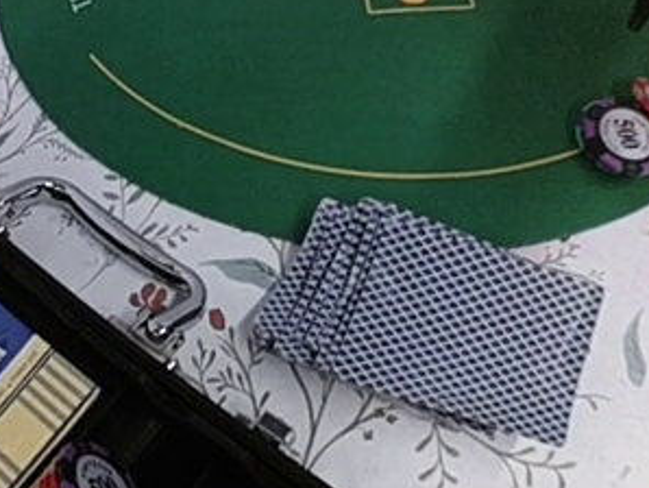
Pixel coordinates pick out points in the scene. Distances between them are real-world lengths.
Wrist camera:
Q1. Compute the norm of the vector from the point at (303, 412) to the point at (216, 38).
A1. 191 millimetres

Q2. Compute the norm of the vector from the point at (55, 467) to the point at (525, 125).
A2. 242 millimetres

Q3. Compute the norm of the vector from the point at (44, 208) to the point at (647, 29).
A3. 313 millimetres

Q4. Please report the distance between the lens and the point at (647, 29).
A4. 355 millimetres

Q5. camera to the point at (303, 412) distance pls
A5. 272 millimetres

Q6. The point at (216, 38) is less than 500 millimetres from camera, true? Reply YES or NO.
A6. YES

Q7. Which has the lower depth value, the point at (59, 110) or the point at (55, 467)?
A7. the point at (55, 467)

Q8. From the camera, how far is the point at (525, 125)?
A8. 328 millimetres

